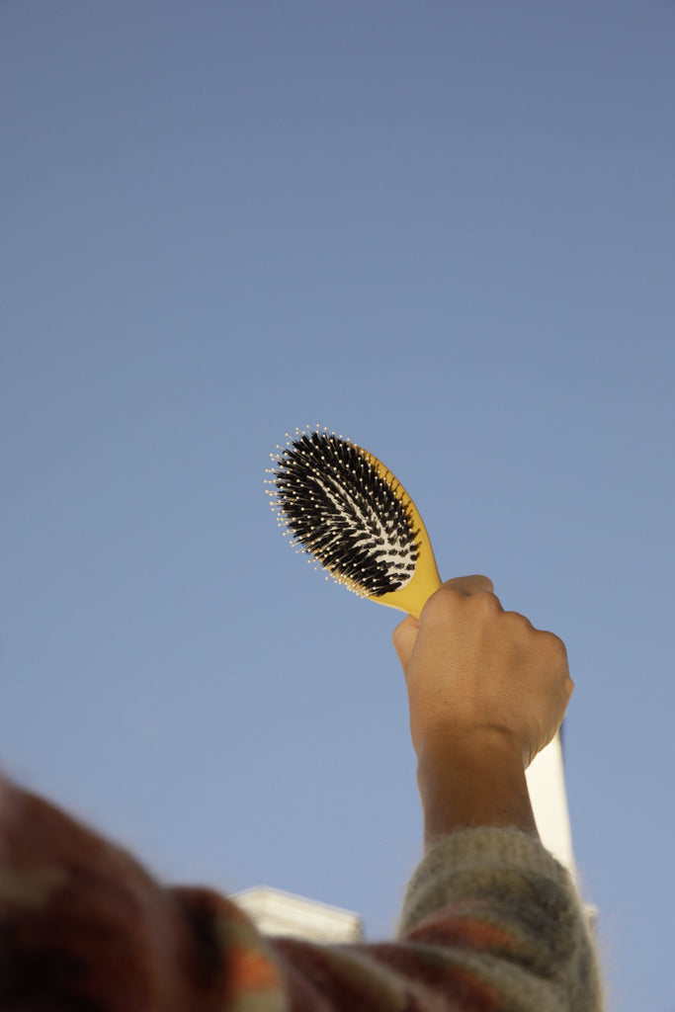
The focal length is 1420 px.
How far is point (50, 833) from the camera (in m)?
0.300
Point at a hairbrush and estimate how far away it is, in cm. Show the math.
Location: (354, 518)
Endpoints: (286, 446), (425, 599)
Apparent size = √((425 - 286)² + (599 - 446)²) = 207 px
Actual size ≈ 12.0 cm
Distance from the camera = focal length × actual size / apparent size = 1420 × 12.0 / 207 = 82.3 cm
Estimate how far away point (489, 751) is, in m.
0.539
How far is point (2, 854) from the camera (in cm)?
29.7
